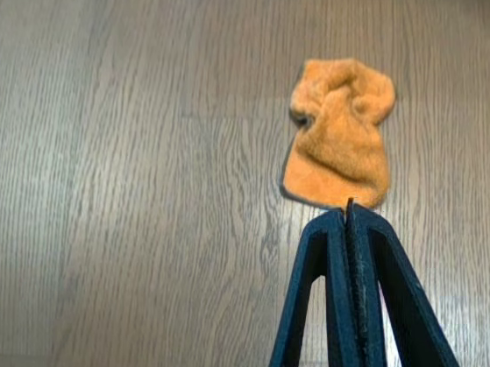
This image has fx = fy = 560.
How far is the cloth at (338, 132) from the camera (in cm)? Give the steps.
Actual span ≈ 10.1 cm
Edge pixels: (296, 131), (382, 135)
Span in pixels = √((382 - 296)² + (135 - 131)²) = 86 px
Depth = focal length × actual span / span in pixels = 560 × 10.1 / 86 = 65.8 cm
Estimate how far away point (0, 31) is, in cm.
73.3
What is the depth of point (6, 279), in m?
0.659
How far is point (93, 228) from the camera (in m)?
0.670
